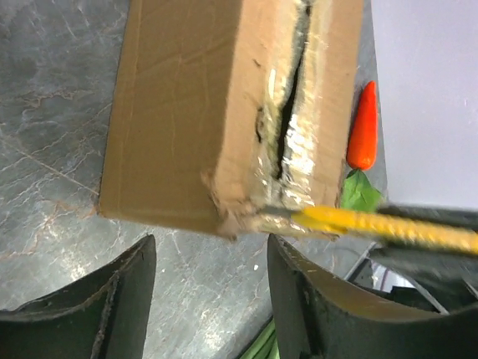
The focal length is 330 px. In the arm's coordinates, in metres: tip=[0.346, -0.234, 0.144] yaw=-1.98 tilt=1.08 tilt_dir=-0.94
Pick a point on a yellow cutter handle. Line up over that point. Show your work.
Yellow cutter handle: at (426, 234)
Spot straight below the gripper: (89, 228)
Error right in the image ≈ 0.057 m
Error up in the image ≈ 0.005 m
Image right, in the arm's axes = (cos(yaw), sin(yaw)) = (cos(-1.98), sin(-1.98)) = (-0.398, -0.917)
Image up, in the arm's axes = (-sin(yaw), cos(yaw)) = (0.917, -0.398)
Move = error right × image right + error up × image up = 0.057 × (-0.398, -0.917) + 0.005 × (0.917, -0.398) = (-0.018, -0.054) m
New position = tip + move = (0.346, -0.234) + (-0.018, -0.054) = (0.328, -0.288) m
Length of the move = √((-0.018)² + (-0.054)²) = 0.057 m
Lined up before moving (within 0.02 m)? 0.057 ≥ 0.02, so no
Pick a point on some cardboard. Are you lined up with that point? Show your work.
Cardboard: at (200, 62)
Spot straight below the gripper: (89, 228)
Error right in the image ≈ 0.013 m
Error up in the image ≈ 0.093 m
Image right, in the arm's axes = (cos(yaw), sin(yaw)) = (cos(-1.98), sin(-1.98)) = (-0.398, -0.917)
Image up, in the arm's axes = (-sin(yaw), cos(yaw)) = (0.917, -0.398)
Move = error right × image right + error up × image up = 0.013 × (-0.398, -0.917) + 0.093 × (0.917, -0.398) = (0.080, -0.049) m
New position = tip + move = (0.346, -0.234) + (0.080, -0.049) = (0.426, -0.283) m
Length of the move = √(0.080² + (-0.049)²) = 0.094 m
Lined up (within 0.02 m)? 0.094 ≥ 0.02, so no
